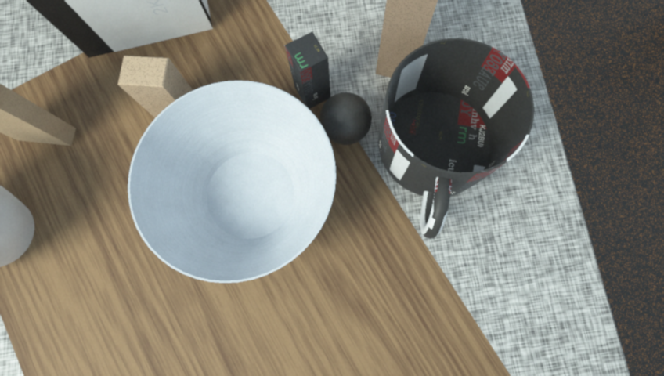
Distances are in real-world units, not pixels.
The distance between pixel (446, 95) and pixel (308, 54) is 0.124 m.
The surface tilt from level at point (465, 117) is 0 deg.
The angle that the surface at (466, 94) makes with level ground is 88 deg.
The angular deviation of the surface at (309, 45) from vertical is 90 deg.
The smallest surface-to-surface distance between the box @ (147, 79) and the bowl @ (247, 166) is 0.007 m.
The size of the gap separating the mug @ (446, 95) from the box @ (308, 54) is 0.045 m.
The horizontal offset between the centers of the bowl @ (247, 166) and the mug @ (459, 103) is 0.151 m.
